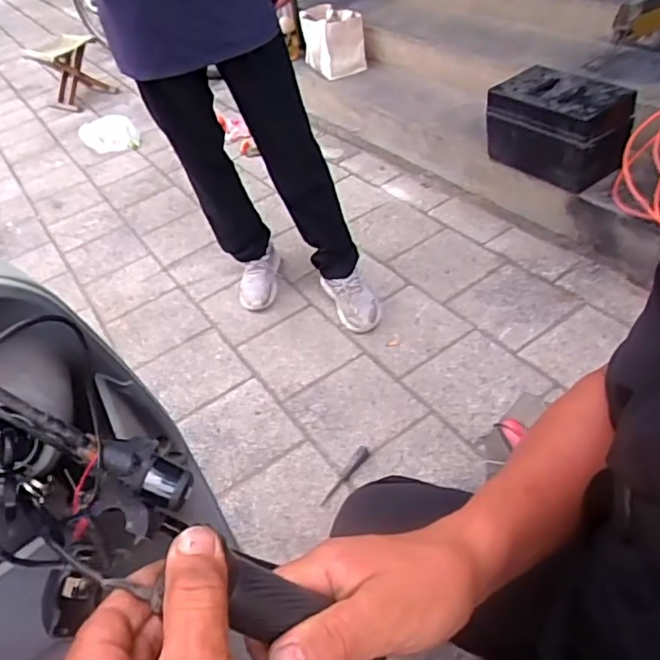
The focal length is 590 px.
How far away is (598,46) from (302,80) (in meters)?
1.095

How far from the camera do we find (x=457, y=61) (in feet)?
6.568

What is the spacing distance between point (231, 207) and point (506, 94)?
0.766m

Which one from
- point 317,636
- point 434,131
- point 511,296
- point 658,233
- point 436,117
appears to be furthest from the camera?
point 436,117

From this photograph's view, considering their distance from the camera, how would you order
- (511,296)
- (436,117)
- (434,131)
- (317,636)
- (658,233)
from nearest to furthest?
(317,636)
(658,233)
(511,296)
(434,131)
(436,117)

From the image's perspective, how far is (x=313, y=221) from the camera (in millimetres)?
1446

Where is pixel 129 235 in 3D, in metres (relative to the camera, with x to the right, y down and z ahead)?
(-0.701, -0.329, 2.046)

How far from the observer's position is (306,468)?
1.248m

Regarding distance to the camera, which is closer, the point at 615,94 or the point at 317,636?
the point at 317,636

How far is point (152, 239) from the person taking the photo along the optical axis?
200.2 cm

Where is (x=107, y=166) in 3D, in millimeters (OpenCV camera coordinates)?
(-947, -698, 2495)

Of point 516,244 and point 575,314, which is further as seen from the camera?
point 516,244

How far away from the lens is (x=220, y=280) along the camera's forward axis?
1775 mm

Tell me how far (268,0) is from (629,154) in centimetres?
92.6

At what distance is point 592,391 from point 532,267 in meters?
1.162

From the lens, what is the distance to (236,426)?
4.492ft

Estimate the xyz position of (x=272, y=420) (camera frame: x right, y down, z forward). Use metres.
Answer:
(-0.134, 0.211, 1.367)

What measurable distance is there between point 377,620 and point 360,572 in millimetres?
30

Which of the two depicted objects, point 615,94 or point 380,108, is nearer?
point 615,94

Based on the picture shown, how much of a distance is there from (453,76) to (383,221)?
61.0cm

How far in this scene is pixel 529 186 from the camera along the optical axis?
156.4 centimetres

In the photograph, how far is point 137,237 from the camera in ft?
6.658

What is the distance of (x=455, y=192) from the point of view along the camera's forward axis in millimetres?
1898
